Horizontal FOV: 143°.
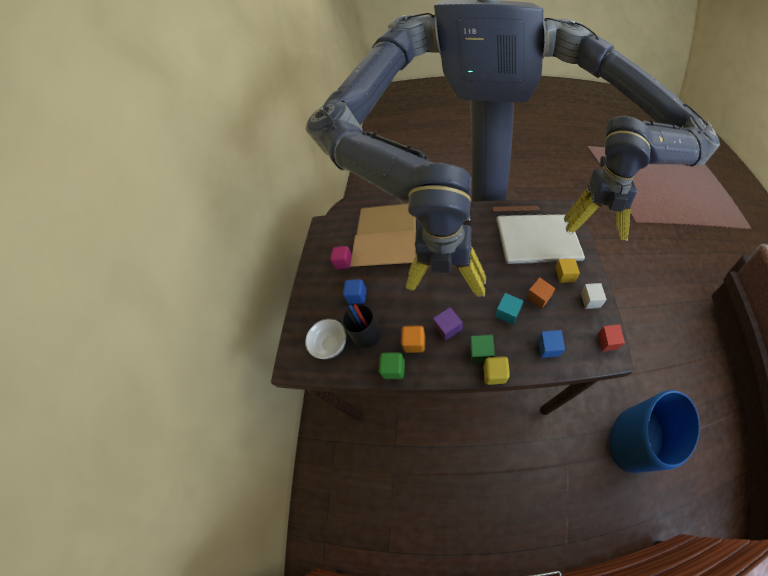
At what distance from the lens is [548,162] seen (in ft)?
7.010

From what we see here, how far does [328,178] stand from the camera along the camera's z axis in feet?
6.578

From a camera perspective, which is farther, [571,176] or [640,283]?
[571,176]

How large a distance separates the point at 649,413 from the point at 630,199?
0.939 metres

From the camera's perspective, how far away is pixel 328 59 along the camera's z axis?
77.36 inches

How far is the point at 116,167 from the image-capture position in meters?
0.513

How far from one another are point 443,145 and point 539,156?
84.8cm

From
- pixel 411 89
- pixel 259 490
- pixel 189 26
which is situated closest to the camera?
pixel 189 26

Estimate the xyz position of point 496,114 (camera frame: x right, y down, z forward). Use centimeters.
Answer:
(35.7, -55.1, 82.3)

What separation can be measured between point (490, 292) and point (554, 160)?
2050mm

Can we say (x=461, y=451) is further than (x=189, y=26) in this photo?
Yes

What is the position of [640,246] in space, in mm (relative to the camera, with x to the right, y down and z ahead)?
(1729, -280, 1549)

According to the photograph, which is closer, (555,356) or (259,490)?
(555,356)

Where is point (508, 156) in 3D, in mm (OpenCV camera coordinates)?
(449, -474, 975)

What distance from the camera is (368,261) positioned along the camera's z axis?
3.065 feet

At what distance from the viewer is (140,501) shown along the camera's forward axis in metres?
0.473

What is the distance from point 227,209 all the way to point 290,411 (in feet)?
3.128

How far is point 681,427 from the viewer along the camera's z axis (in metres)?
0.814

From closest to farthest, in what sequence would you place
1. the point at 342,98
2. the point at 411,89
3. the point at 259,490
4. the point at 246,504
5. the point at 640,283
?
the point at 342,98 < the point at 246,504 < the point at 259,490 < the point at 640,283 < the point at 411,89

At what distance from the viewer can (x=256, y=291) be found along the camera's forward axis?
3.823 ft

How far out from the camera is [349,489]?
119.6cm

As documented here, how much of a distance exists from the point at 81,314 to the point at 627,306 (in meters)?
2.260

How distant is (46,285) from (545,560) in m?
1.885
